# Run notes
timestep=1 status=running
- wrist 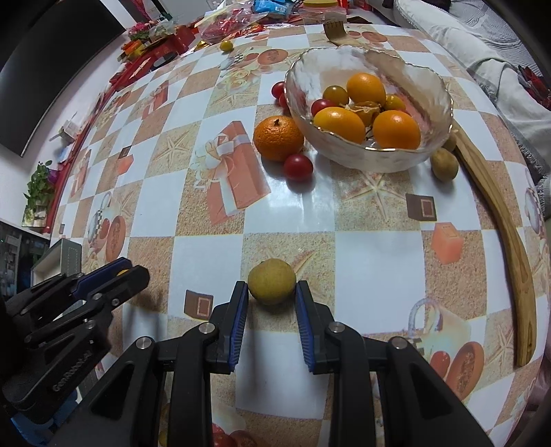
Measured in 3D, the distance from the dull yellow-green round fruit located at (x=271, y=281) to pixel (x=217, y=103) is 20.6 cm.
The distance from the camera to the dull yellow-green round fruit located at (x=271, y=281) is 11.0 cm.
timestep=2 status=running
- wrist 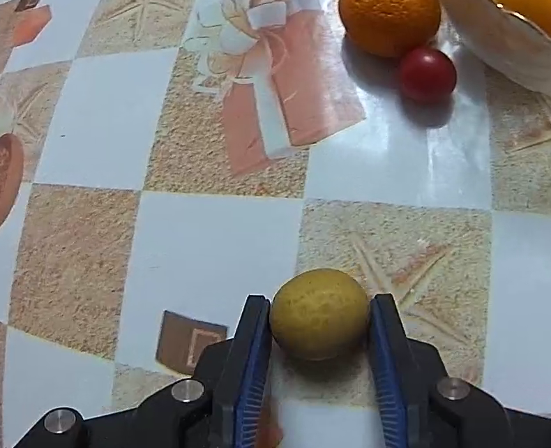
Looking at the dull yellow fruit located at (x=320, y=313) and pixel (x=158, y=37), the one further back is pixel (x=158, y=37).
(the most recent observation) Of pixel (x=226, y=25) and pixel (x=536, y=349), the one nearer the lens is pixel (x=536, y=349).
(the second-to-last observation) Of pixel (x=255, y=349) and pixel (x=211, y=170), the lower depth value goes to pixel (x=255, y=349).
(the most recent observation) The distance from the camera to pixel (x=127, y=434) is 7.5 cm.
